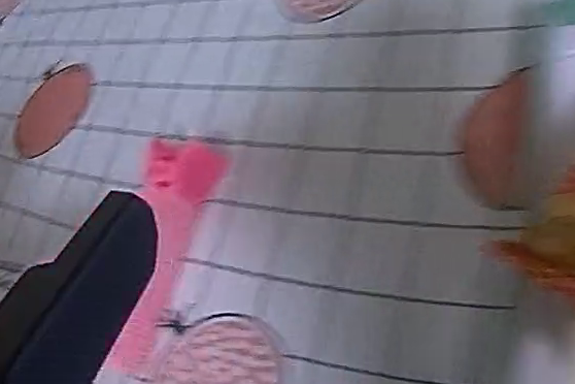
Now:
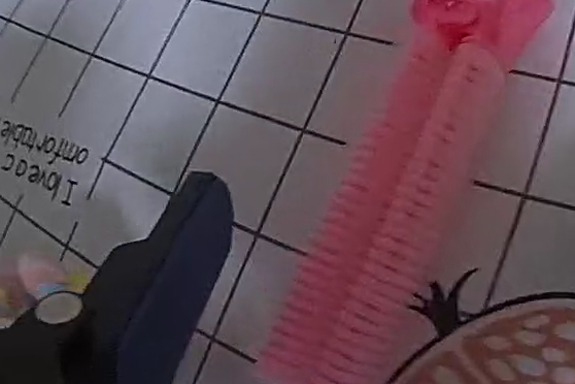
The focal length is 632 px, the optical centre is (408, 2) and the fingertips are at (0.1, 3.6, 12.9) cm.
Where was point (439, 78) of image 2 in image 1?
[155, 210]
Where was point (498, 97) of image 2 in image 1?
[188, 214]
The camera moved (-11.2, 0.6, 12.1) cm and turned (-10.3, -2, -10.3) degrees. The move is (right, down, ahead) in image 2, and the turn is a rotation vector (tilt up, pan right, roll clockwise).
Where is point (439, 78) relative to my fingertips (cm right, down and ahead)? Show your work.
Same point in image 1: (155, 210)
Lens distortion: too large to triangulate
Depth ≈ 13.0 cm
Right of the camera = (x - centre x) × depth / focal length = (439 - 408) × 13.0 / 632 = 0.6 cm
Down from the camera = (y - centre y) × depth / focal length = (78 - 2) × 13.0 / 632 = 1.6 cm
From the fingertips = (right, down, depth) - fingertips = (0.6, 1.6, 13.0) - (0.1, 3.6, 12.9) = (0.5, -2.0, 0.1) cm
Would the fingertips close on that exact spot? no
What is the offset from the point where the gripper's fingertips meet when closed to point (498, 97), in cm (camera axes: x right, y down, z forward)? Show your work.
Same point in image 1: (188, 214)
Lens distortion: too large to triangulate
Depth ≈ 13.3 cm
Right of the camera = (x - centre x) × depth / focal length = (498 - 408) × 13.3 / 632 = 1.9 cm
Down from the camera = (y - centre y) × depth / focal length = (97 - 2) × 13.3 / 632 = 2.0 cm
From the fingertips = (right, down, depth) - fingertips = (1.9, 2.0, 13.3) - (0.1, 3.6, 12.9) = (1.8, -1.6, 0.4) cm
Would the fingertips close on that exact spot? maybe
